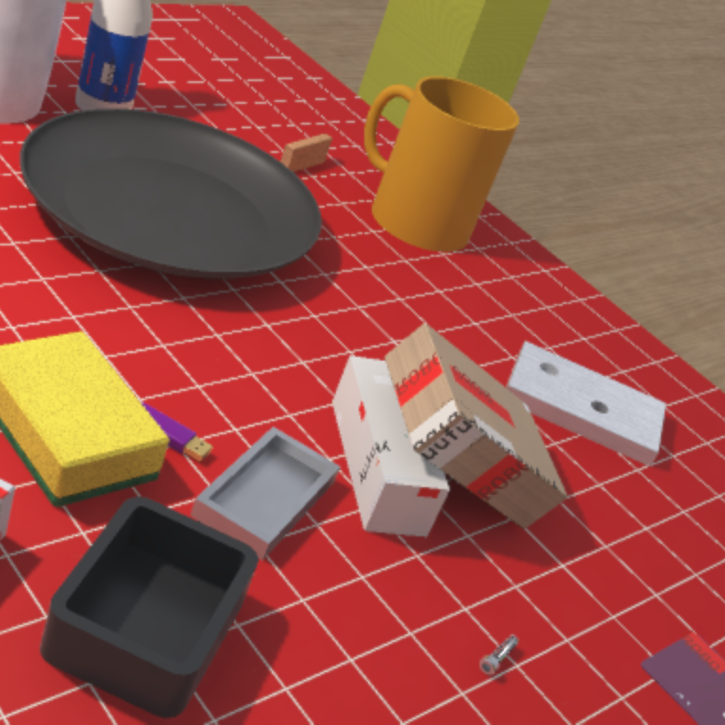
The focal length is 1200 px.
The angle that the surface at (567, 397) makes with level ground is 0°.
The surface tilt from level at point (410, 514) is 90°.
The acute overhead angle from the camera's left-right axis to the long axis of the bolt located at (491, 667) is 53°.
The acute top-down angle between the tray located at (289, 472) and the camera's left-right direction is 63°.
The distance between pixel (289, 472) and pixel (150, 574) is 12 centimetres.
